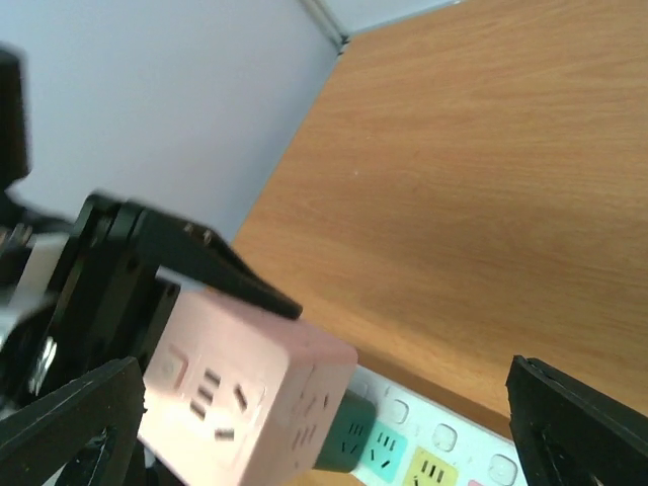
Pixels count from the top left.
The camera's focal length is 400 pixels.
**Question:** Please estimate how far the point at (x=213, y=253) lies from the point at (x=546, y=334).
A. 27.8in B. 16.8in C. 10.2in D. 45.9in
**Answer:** C. 10.2in

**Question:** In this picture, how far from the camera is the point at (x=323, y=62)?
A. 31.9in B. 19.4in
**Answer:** A. 31.9in

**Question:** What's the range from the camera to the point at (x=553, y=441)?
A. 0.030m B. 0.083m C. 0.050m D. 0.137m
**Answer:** B. 0.083m

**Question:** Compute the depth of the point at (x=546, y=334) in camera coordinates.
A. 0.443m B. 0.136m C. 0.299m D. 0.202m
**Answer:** C. 0.299m

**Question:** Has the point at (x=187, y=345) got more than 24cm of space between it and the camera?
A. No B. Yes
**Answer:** A. No

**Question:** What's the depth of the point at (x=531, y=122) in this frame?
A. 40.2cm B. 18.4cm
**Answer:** A. 40.2cm

